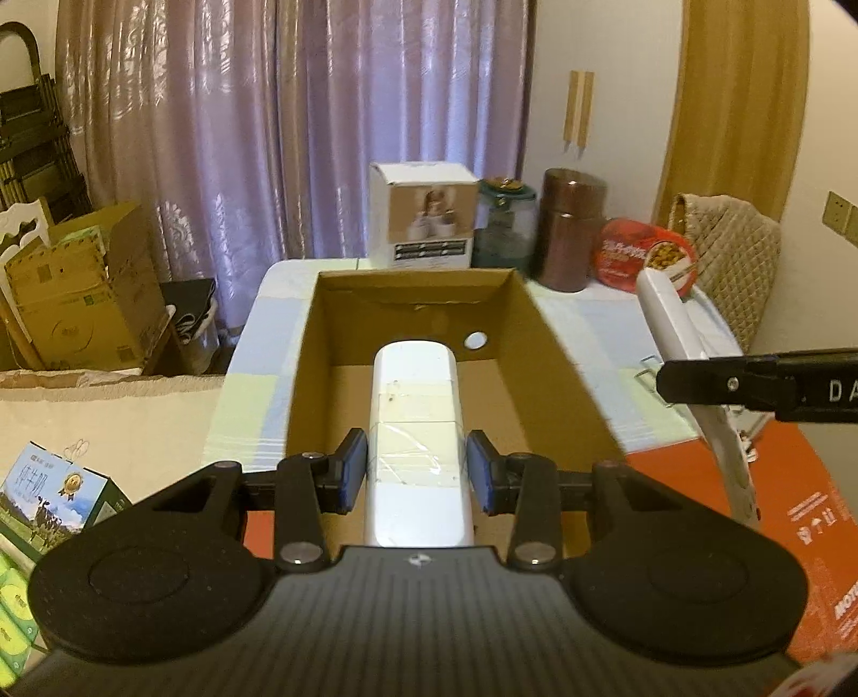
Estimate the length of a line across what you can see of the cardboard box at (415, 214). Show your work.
True size ≈ 15.4 cm
Opposite edges: (370, 214), (474, 216)
Size in pixels = √((474 − 370)² + (216 − 214)²) = 104 px
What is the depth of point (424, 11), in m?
1.03
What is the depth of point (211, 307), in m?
1.47
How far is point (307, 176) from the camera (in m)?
1.32
